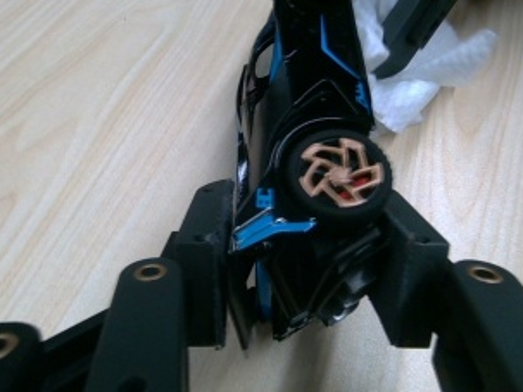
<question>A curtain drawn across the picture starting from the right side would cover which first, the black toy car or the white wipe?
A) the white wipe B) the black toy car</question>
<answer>A</answer>
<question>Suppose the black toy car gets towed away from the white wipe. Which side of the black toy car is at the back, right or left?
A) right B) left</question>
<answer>A</answer>
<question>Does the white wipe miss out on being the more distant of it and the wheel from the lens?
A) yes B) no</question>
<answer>B</answer>
